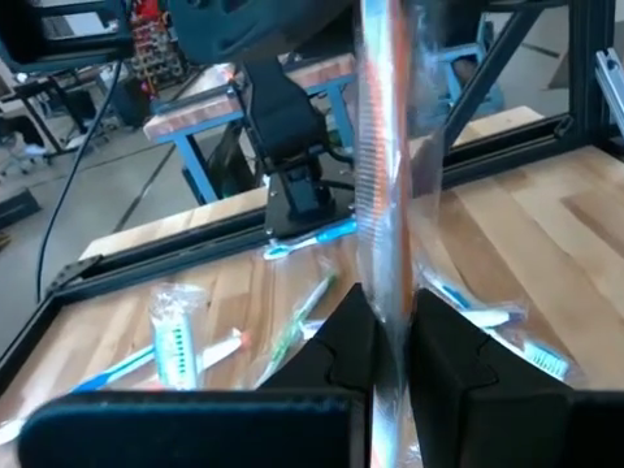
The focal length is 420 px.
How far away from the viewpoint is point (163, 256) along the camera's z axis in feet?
1.918

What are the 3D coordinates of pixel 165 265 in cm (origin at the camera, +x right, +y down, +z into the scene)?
(-19.2, 4.2, 57.5)

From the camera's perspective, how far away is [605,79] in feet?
1.442

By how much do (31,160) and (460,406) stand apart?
6.156 meters

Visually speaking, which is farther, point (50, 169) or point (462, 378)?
point (50, 169)

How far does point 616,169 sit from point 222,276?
47.4 cm

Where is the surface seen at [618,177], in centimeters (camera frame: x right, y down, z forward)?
(33.3, -6.2, 42.9)

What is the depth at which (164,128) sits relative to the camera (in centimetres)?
153.3

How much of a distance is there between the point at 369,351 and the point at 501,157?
50.7 centimetres

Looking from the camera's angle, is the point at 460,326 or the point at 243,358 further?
the point at 243,358

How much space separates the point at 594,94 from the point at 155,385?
0.567 meters

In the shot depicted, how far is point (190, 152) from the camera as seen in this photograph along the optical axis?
1.604 m

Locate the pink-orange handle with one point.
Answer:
[382,155]

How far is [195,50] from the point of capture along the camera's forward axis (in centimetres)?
11.7

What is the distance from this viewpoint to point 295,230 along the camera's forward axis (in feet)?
1.711

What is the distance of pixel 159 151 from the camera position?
14.932 ft

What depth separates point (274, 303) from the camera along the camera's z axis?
45.0 cm

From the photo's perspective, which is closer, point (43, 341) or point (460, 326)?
point (460, 326)
